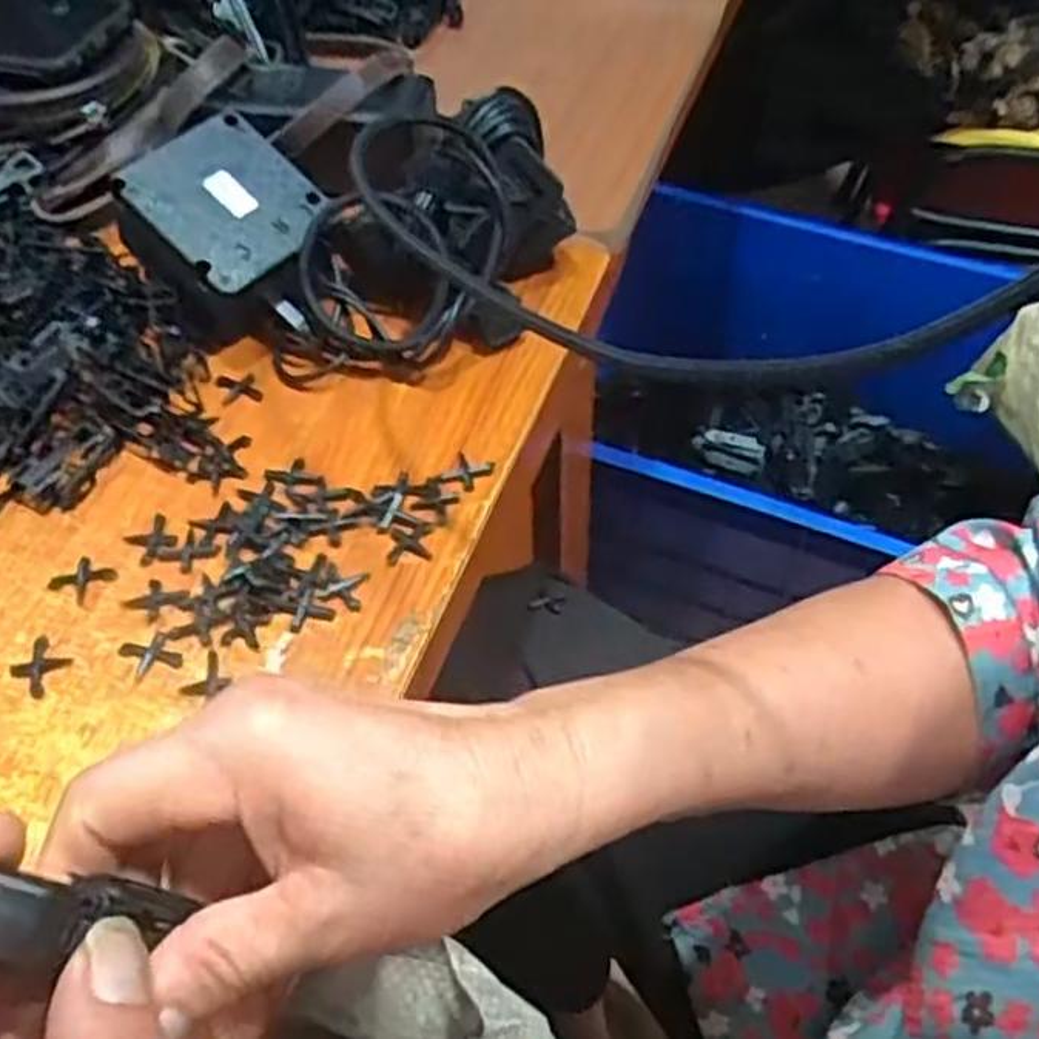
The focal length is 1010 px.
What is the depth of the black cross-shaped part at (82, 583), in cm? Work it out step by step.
Endpoints: (47, 586), (117, 574)
Actual size ~ 2.7 cm
Size in the image = sqrt((117 - 47)**2 + (586 - 574)**2) = 71 px
Depth = focal length * actual size / size in the image = 1010 * 2.7 / 71 = 38.4 cm
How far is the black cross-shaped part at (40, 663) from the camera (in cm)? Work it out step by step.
Endpoints: (69, 657), (33, 699)
Actual size ~ 2.0 cm
Size in the image = sqrt((69 - 33)**2 + (699 - 657)**2) = 55 px
Depth = focal length * actual size / size in the image = 1010 * 2.0 / 55 = 36.7 cm
